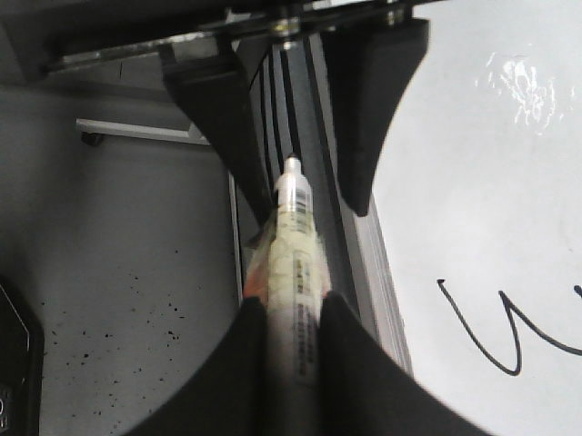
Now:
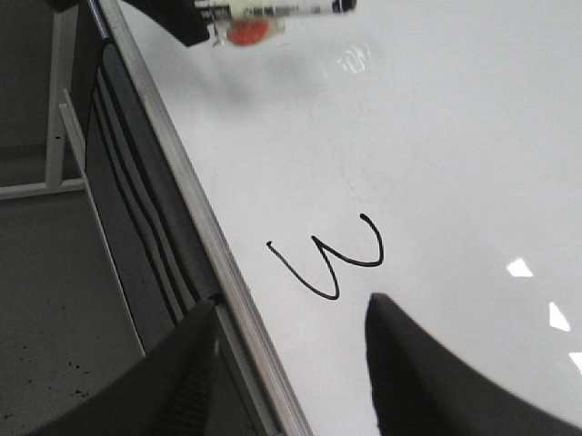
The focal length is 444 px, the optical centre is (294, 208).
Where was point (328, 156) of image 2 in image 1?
[546, 203]
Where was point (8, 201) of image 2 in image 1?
[152, 141]
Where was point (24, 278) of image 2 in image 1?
[149, 215]
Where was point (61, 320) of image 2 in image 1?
[171, 262]
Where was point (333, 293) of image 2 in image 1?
[512, 367]
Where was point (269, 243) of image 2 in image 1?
[441, 282]
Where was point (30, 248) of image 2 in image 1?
[160, 189]
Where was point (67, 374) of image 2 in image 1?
[165, 314]
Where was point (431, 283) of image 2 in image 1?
out of view
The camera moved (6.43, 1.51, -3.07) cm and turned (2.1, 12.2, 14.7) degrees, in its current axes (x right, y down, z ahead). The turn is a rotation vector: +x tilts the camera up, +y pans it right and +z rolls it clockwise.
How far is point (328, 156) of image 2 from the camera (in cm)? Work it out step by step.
Same point in image 1: (546, 203)
Lens distortion: small
With the camera's turn undone = (546, 203) rotated by (-2.1, -12.2, -14.7) degrees = (427, 172)
Shift in x = 427 − 328 = 99 px
Pixels from centre = 427 − 294 = 133 px
Depth = (focal length × move right − pixels from centre × move ahead) / shift = (444 × 6.43 − 133 × (-3.07)) / 99 = (2854.92 − (-408.31)) / 99 = 3263.23 / 99 = 33.0 cm
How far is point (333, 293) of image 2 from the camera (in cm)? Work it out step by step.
Same point in image 1: (512, 367)
Lens distortion: small
With the camera's turn undone = (512, 367) rotated by (-2.1, -12.2, -14.7) degrees = (439, 326)
Shift in x = 439 − 333 = 106 px
Pixels from centre = 439 − 294 = 145 px
Depth = (focal length × move right − pixels from centre × move ahead) / shift = (444 × 6.43 − 145 × (-3.07)) / 106 = (2854.92 − (-445.15)) / 106 = 3300.07 / 106 = 31.1 cm
